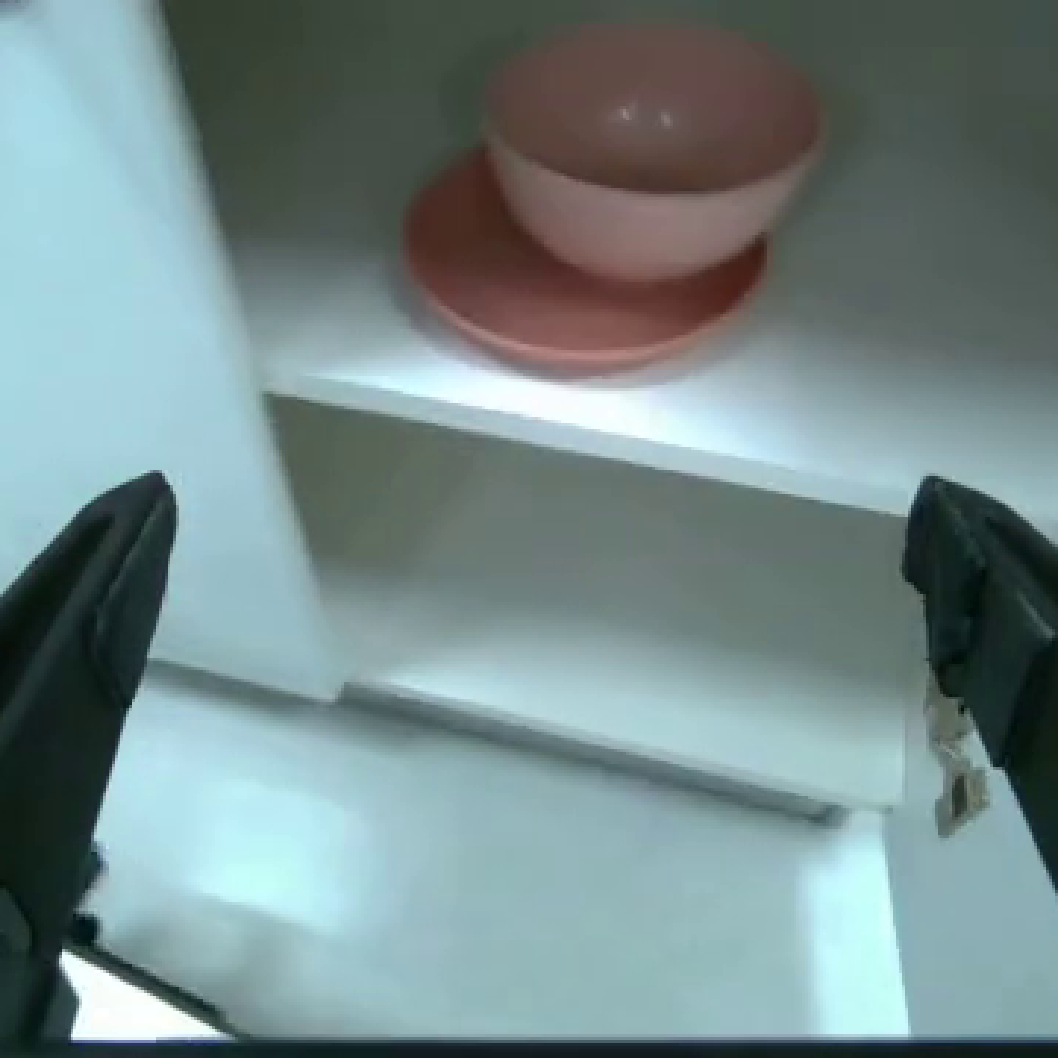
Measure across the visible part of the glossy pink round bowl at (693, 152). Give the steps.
Actual span ≈ 12.9 cm
Edges: (492, 152), (815, 152)
Span in the image = 815 − 492 = 323 px
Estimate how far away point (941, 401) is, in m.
0.396
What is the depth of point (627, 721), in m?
0.614
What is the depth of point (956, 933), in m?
0.484
